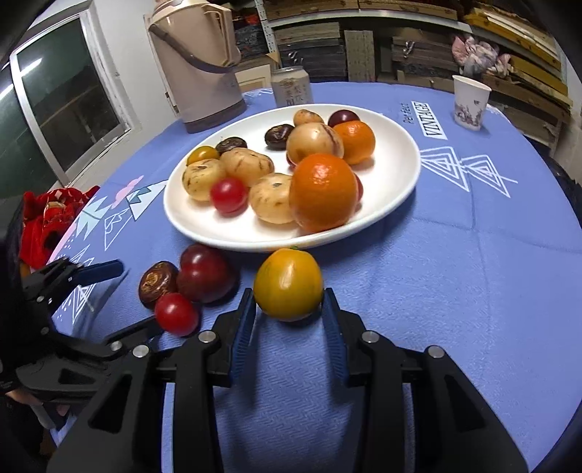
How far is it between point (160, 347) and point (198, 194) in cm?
13.7

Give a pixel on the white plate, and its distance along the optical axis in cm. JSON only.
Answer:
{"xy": [400, 153], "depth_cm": 18.5}

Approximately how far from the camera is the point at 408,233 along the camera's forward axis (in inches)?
6.05

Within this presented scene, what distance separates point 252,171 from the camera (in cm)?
18.5

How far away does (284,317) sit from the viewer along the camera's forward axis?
10.8cm

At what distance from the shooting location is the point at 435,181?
0.603ft

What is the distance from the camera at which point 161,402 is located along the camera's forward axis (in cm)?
5.5

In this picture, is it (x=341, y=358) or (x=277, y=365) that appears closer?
(x=341, y=358)

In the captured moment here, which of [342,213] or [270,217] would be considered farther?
[270,217]

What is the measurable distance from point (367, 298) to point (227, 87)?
48.1 centimetres

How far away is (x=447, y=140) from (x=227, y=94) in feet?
1.404

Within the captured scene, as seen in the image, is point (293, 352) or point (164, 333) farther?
point (164, 333)

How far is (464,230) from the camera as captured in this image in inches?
5.58

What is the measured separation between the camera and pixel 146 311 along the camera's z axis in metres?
0.157

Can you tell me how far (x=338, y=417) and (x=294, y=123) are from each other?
0.287 m

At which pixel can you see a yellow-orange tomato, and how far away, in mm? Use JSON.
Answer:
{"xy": [289, 289], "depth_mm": 103}

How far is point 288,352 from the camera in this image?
12.0cm

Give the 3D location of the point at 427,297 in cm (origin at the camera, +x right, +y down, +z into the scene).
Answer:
(9.0, 3.7, 12.0)

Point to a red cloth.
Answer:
(51, 215)

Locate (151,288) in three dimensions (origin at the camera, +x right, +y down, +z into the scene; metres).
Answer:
(-0.105, 0.038, 0.146)
